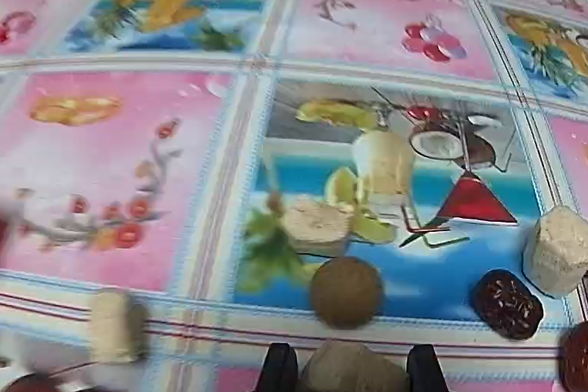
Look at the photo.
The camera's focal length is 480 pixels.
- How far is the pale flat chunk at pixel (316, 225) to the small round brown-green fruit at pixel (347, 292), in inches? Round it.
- 1 inch.
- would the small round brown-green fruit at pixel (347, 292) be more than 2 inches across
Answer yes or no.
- No.
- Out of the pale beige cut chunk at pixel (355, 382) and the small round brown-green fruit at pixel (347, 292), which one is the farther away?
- The small round brown-green fruit.
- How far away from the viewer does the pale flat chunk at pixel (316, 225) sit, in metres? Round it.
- 0.16 metres.
